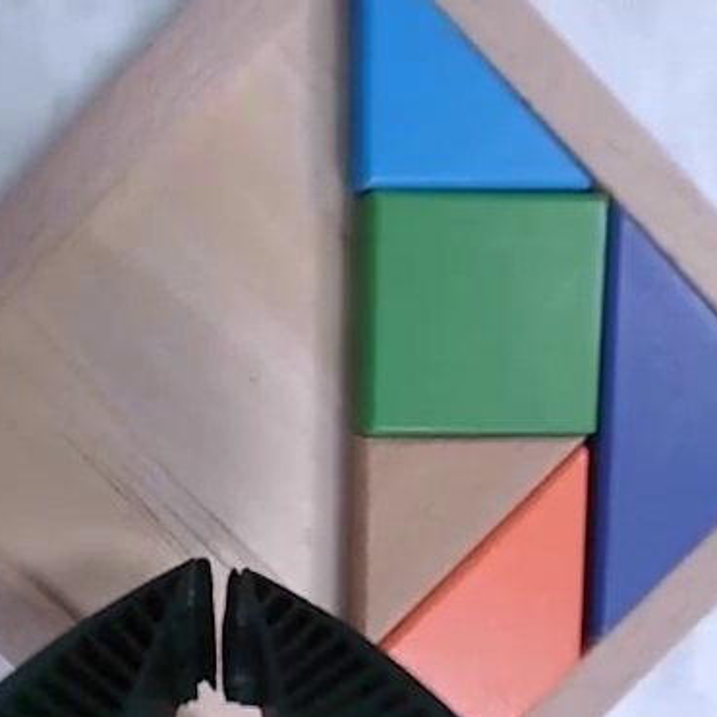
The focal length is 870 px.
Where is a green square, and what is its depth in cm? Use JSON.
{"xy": [478, 310], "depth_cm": 12.7}
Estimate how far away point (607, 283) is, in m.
0.129
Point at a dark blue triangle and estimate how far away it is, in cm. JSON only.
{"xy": [688, 416], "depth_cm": 13.2}
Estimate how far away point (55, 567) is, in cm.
13.5
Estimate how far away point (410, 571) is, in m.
0.132
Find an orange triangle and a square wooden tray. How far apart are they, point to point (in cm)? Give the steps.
Orange triangle: pixel (497, 609), depth ≈ 13.3 cm
Square wooden tray: pixel (99, 387), depth ≈ 13.2 cm
Difference in the image plane ≈ 6.9 cm
Depth difference = 13.3 - 13.2 = 0.1 cm
Distance = √(difference in the image plane² + depth difference²) = √(6.9² + 0.1²) = 6.9 cm
